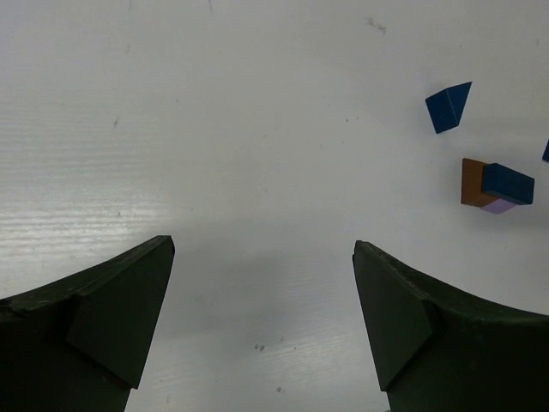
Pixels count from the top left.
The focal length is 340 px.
[request] Sliding the brown-orange block seen at <473, 196> straight sideways out of the frame, which way is the longer trip, left or right?
[reply] Left
[request] If the brown-orange block seen at <473, 196> were pushed directly away from the centre of the photo, which way would it move in the image, left or right?
[reply] Right
[request] To slip past the lavender block seen at <498, 206> without contact, should the gripper travel along the left or right part of the frame?
[reply] Left
[request] If this photo were flipped left to right, which half would the blue block seen at <506, 184> appear in, right or left?
[reply] Left
